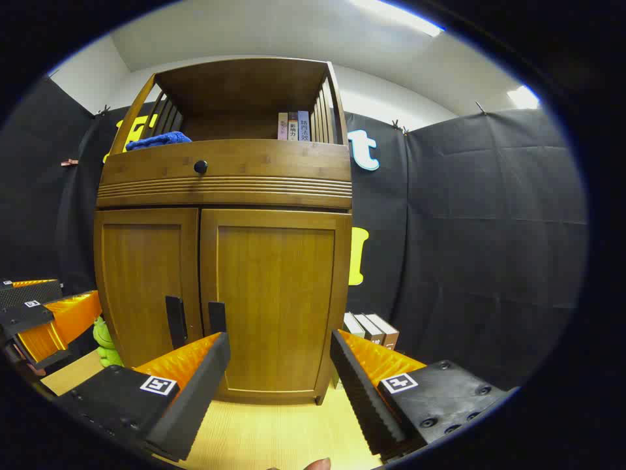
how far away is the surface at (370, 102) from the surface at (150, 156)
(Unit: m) Somewhere around 1.471 metres.
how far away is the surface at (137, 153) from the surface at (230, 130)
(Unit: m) Somewhere around 0.497 metres.
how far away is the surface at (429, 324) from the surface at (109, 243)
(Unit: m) Somewhere around 1.331 metres.
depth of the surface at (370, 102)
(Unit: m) I'd estimate 1.192 metres.
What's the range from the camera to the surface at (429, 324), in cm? It's roughly 89.8 centimetres from the lens.
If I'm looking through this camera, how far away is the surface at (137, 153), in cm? Its depth is about 30.5 centimetres.
